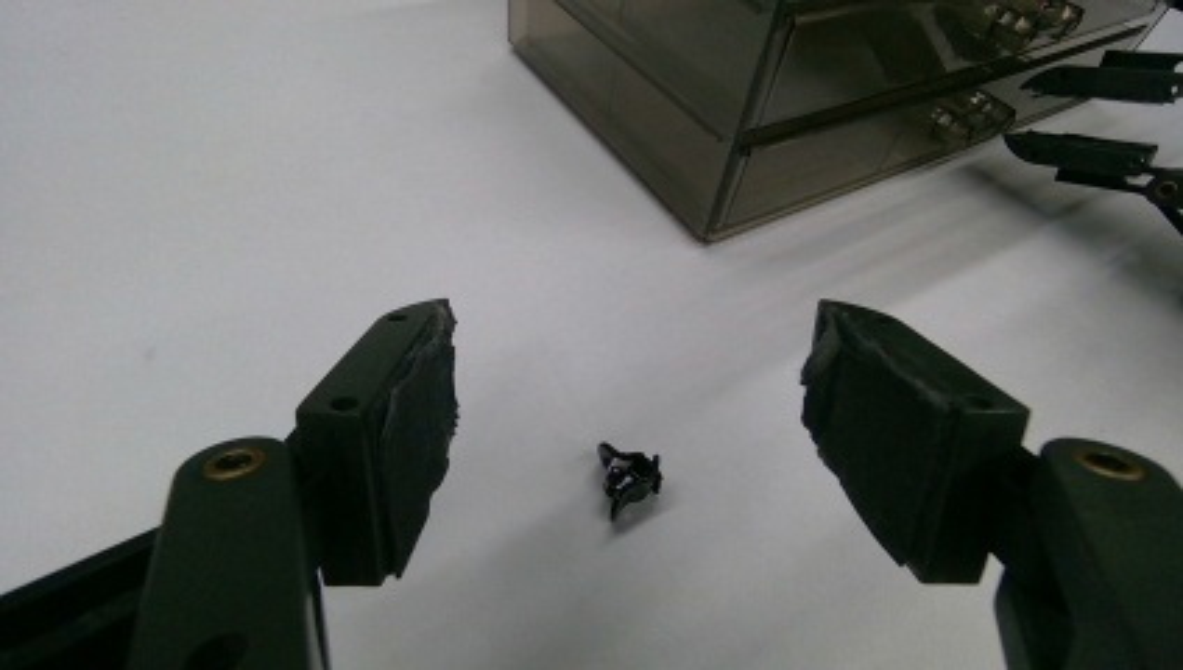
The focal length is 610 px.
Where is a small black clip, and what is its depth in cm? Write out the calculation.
Location: (631, 475)
Opposite edges: (605, 482), (660, 473)
Size in the image = sqrt((660 - 605)**2 + (482 - 473)**2) = 56 px
True size ~ 1.2 cm
Distance = focal length * true size / size in the image = 610 * 1.2 / 56 = 13.1 cm
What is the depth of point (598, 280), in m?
0.172
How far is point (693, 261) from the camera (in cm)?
18.2
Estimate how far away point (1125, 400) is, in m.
0.166
